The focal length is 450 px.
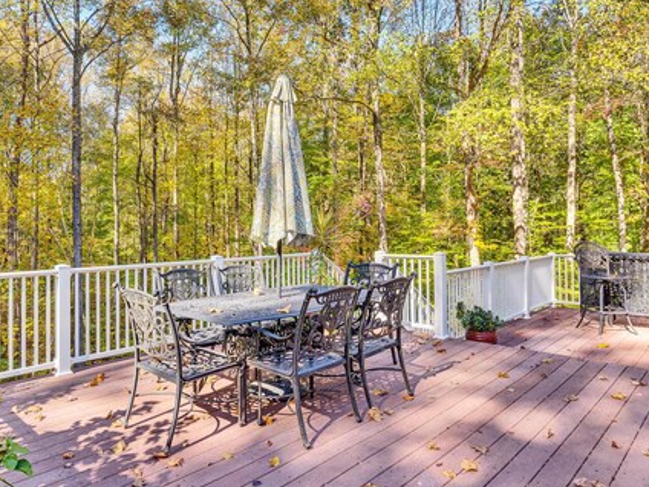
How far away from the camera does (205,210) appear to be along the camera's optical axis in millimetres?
15083

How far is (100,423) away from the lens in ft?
9.80

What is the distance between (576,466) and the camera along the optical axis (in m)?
2.73

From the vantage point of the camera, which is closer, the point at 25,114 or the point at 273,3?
the point at 25,114

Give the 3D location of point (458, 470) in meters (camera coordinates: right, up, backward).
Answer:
(0.71, -1.23, -2.60)

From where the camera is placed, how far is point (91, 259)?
1466 centimetres

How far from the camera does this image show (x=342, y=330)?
332 cm

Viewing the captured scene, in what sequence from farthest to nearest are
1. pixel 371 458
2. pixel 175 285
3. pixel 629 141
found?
pixel 629 141 > pixel 175 285 > pixel 371 458

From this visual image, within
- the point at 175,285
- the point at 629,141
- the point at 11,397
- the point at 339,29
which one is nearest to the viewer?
the point at 11,397

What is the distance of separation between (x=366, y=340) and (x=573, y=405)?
157 centimetres

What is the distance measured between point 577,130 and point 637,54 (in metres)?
4.39

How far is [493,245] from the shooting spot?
1118cm

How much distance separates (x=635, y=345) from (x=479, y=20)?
5544 mm

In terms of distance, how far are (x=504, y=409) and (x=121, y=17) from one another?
334 inches

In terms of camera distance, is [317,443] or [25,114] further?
[25,114]

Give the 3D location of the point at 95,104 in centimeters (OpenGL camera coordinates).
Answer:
(-696, 421, -1294)

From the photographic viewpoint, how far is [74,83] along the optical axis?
7557 mm

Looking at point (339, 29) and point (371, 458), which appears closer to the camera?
point (371, 458)

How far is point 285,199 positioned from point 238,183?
372 inches

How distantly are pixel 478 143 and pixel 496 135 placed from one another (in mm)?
672

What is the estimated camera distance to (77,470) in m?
2.38

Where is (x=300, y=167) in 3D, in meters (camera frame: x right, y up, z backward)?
(-0.23, 0.68, -4.03)

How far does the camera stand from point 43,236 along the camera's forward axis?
477 inches
